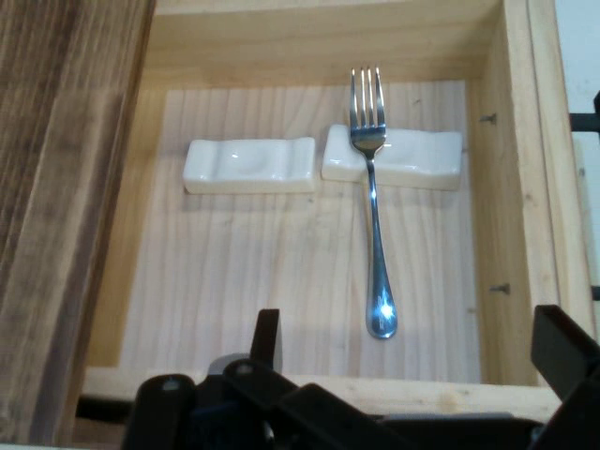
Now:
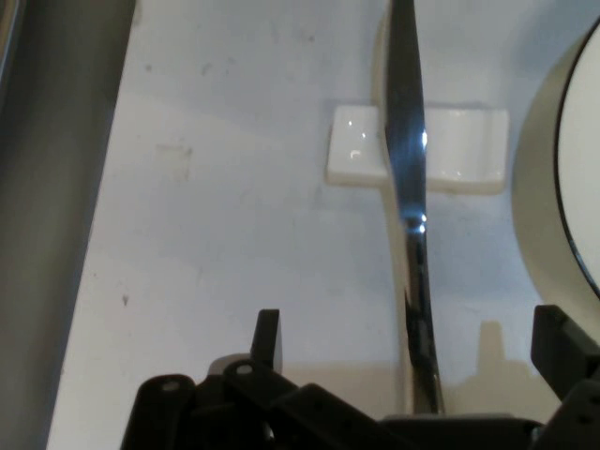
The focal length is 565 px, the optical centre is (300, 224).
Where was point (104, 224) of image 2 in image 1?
out of view
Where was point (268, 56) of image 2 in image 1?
out of view
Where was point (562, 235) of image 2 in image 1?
out of view
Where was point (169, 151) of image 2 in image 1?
out of view
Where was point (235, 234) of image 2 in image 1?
out of view
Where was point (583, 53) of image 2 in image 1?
out of view
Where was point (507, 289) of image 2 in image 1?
out of view
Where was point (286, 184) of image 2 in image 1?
out of view
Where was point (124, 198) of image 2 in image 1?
out of view
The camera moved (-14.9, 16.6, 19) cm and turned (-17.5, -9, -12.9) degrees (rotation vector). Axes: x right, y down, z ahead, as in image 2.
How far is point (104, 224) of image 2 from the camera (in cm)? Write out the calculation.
In image 1: out of view, so can't triangulate
Depth ≈ 28.3 cm
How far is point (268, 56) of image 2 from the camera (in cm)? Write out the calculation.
In image 1: out of view, so can't triangulate
Depth ≈ 27.8 cm
